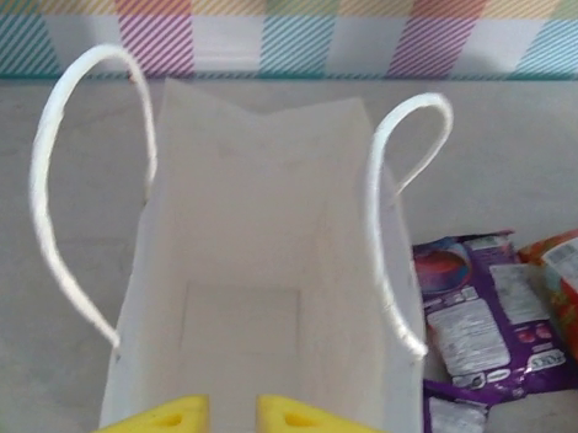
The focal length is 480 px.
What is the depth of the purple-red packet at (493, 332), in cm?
44.2
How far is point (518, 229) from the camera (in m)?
0.535
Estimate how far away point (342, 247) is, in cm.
33.1
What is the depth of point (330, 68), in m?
0.647
